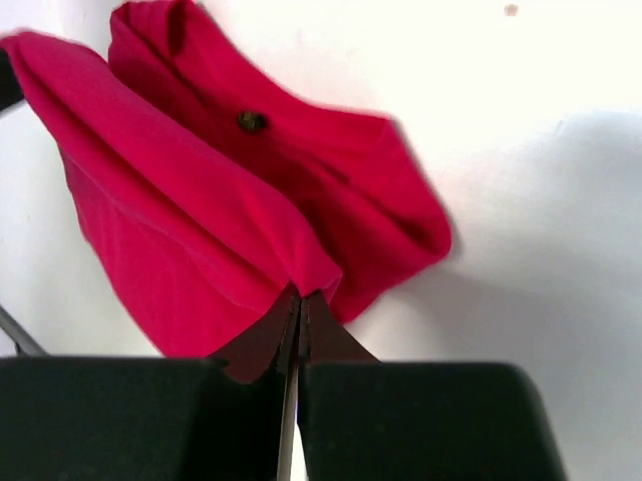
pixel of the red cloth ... <202, 230>
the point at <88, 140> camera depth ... 18 cm
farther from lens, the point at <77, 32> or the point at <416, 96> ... The point at <77, 32>
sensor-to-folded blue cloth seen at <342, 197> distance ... No folded blue cloth in this image
